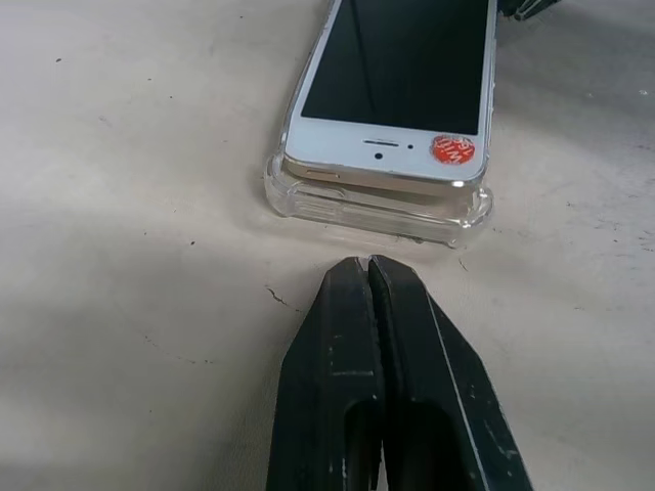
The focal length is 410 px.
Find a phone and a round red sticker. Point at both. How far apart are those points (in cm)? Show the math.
Phone: pixel (390, 113), depth ~ 11.4 cm
Round red sticker: pixel (453, 150), depth ~ 10.6 cm
Offset in the image plane ~ 2.0 cm
Depth offset = 11.4 - 10.6 = 0.8 cm
Straight-line distance = sqrt(offset in the image plane**2 + depth offset**2) = sqrt(2.0**2 + 0.8**2) = 2.2 cm
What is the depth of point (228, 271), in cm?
10.2
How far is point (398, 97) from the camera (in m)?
0.12
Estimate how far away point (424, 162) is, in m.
0.10
